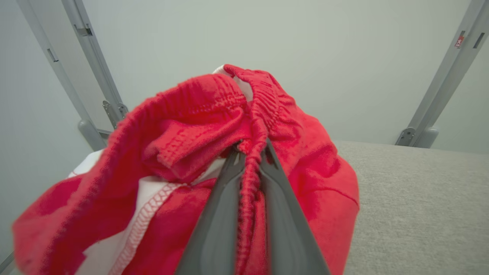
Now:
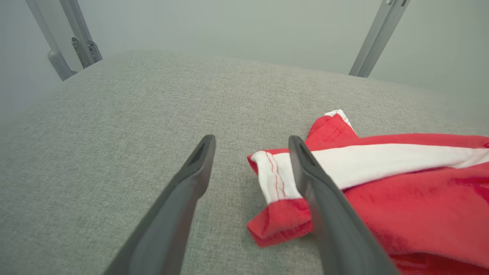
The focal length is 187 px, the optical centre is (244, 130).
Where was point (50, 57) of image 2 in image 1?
[80, 127]
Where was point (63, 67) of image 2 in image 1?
[93, 134]
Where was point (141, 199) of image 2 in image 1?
out of view
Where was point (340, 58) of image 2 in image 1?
[397, 109]
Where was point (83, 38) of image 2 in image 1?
[113, 100]
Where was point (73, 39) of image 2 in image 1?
[104, 102]
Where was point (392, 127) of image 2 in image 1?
out of view
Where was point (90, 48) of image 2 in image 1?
[120, 110]
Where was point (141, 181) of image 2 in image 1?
out of view
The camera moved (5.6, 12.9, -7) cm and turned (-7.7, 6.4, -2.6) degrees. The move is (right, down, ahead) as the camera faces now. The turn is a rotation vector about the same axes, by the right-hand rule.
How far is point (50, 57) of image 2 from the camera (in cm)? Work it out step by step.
Match in image 1: (80, 127)
Lens distortion: too large to triangulate
Depth by eye ≈ 57.5 cm
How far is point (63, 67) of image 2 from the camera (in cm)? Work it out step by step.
Match in image 1: (93, 134)
Lens distortion: too large to triangulate
Depth by eye ≈ 62.1 cm
